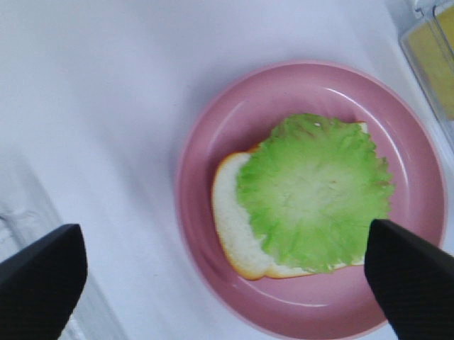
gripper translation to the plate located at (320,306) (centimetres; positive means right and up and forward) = +8, -14, +12
